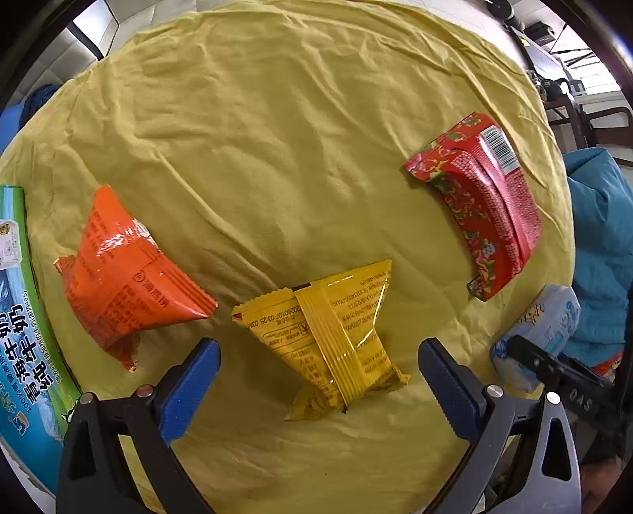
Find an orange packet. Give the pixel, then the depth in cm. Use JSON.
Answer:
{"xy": [123, 277], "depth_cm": 8.0}

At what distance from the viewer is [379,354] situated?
11.4cm

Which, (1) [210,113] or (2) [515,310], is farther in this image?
(2) [515,310]

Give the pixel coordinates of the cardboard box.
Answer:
(24, 340)

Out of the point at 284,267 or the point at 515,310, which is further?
the point at 515,310

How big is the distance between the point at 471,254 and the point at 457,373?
86 millimetres

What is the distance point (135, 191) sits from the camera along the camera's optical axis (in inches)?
3.77

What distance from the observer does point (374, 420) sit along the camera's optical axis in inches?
5.67

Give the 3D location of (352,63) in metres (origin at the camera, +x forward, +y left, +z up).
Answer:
(0.103, -0.020, 0.119)

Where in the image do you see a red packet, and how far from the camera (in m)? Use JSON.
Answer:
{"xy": [483, 202], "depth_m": 0.104}

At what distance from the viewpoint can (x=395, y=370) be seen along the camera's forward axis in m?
0.120

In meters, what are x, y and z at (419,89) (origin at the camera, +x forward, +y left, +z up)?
(0.111, -0.063, 0.110)

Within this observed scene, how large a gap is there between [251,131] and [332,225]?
6.4 centimetres

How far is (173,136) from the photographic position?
9.5 centimetres

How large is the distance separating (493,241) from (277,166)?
126 millimetres

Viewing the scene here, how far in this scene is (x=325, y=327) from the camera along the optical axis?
107 mm

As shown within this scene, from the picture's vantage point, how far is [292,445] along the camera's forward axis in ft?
0.440

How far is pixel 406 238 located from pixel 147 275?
0.430 ft

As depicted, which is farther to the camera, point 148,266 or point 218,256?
point 218,256

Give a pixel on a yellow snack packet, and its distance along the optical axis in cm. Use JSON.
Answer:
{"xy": [332, 336], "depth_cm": 10.7}

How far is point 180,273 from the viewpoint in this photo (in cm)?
10.0
